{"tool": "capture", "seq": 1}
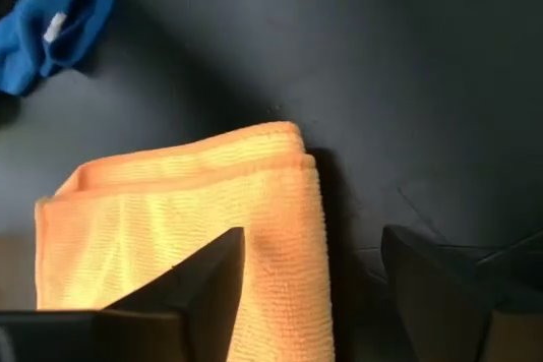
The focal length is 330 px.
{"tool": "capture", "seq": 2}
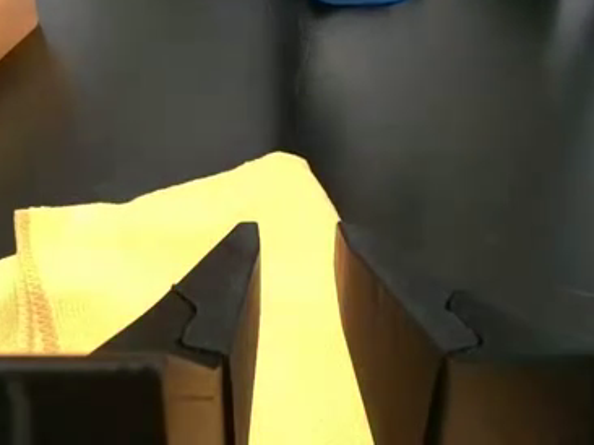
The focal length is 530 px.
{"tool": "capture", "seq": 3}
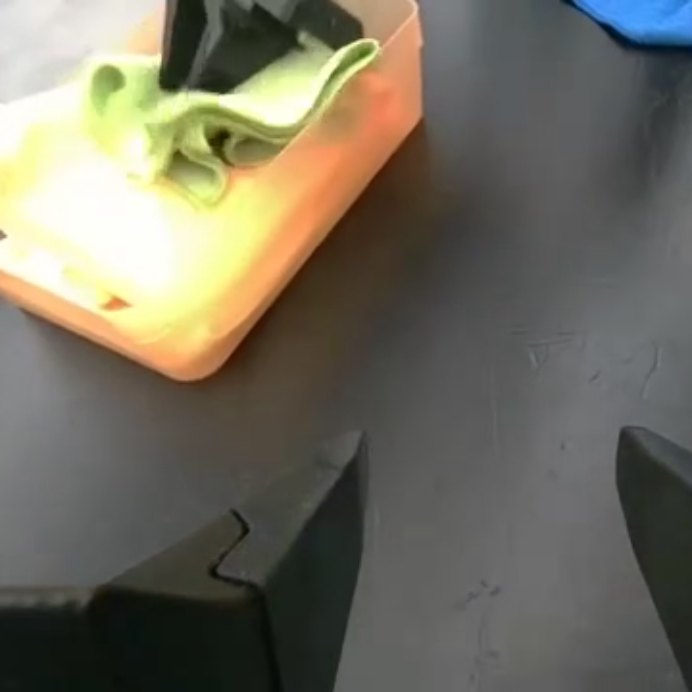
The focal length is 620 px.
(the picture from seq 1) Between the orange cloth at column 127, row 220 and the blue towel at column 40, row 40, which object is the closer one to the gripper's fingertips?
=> the orange cloth
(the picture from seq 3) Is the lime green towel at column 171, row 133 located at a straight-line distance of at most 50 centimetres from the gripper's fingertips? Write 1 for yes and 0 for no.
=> 1
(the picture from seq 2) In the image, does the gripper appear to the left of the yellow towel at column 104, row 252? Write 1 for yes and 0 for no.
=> 0
